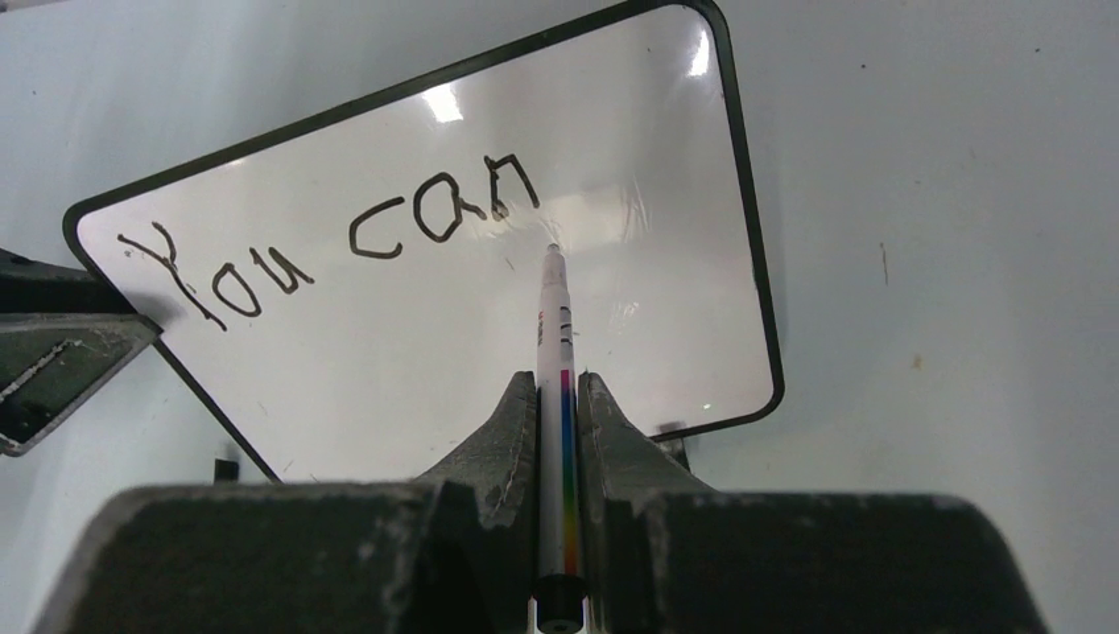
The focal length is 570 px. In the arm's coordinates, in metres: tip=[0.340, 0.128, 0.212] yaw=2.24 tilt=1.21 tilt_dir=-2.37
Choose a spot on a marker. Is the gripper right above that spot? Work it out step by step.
Marker: pixel (554, 317)
Where the gripper would land: (562, 384)
Error right in the image ~ -0.003 m
Error up in the image ~ 0.020 m
Image right, in the arm's axes = (cos(yaw), sin(yaw)) = (cos(2.24), sin(2.24)) = (-0.620, 0.784)
Image up, in the arm's axes = (-sin(yaw), cos(yaw)) = (-0.784, -0.620)
Move = error right * image right + error up * image up = -0.003 * (-0.620, 0.784) + 0.020 * (-0.784, -0.620) = (-0.014, -0.015) m
Goal = tip + move = (0.340, 0.128) + (-0.014, -0.015) = (0.326, 0.113) m
Distance to move = sqrt((-0.014)**2 + (-0.015)**2) = 0.021 m
Lined up (within 0.02 m)? 0.021 >= 0.02, so no
